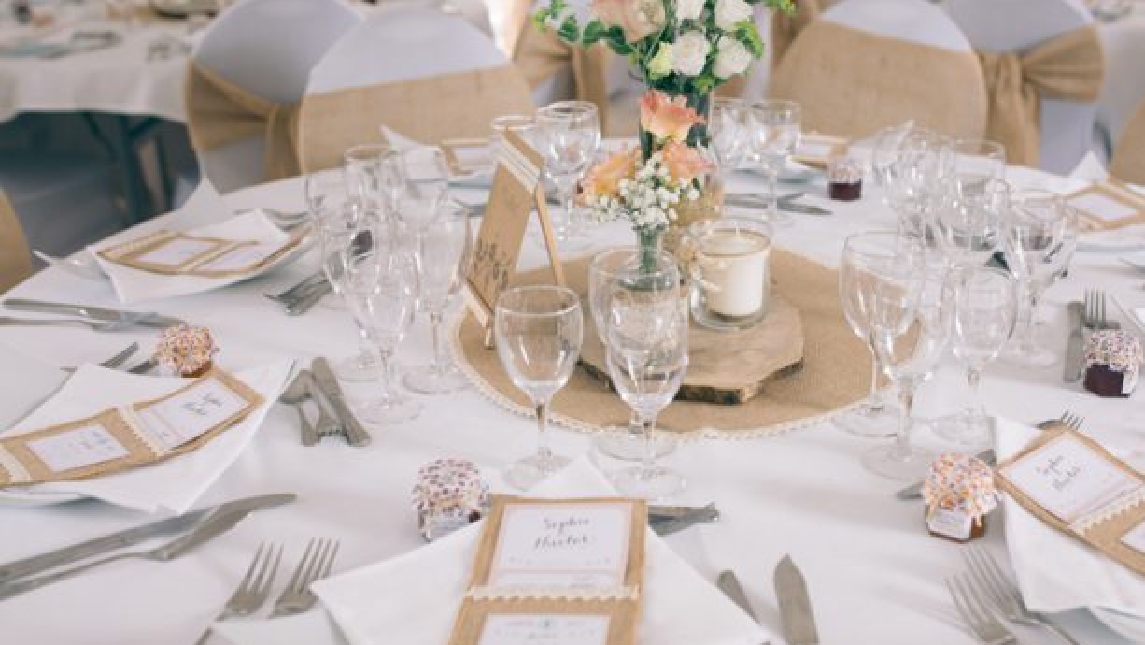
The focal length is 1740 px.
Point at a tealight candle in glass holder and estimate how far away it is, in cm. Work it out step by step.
Location: (729, 272)
Endpoints: (725, 329), (733, 219)
Size in the image = √((733 − 725)² + (329 − 219)²) = 110 px
Real size ≈ 11.4 cm
Depth = focal length × real size / size in the image = 1740 × 11.4 / 110 = 180.3 cm
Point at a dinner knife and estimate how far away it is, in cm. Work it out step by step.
Location: (339, 402)
Endpoints: (314, 359), (363, 445)
Size in the image = √((363 − 314)² + (445 − 359)²) = 99 px
Real size ≈ 9.6 cm
Depth = focal length × real size / size in the image = 1740 × 9.6 / 99 = 168.7 cm
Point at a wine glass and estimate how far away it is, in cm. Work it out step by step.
Location: (647, 371)
Endpoints: (647, 281), (649, 500)
Size in the image = √((649 − 647)² + (500 − 281)²) = 219 px
Real size ≈ 19.3 cm
Depth = focal length × real size / size in the image = 1740 × 19.3 / 219 = 153.3 cm
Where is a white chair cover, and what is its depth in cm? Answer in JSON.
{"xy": [266, 64], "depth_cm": 298.8}
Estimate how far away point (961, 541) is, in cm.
149.0
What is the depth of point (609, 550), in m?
1.427
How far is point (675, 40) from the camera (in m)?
1.716
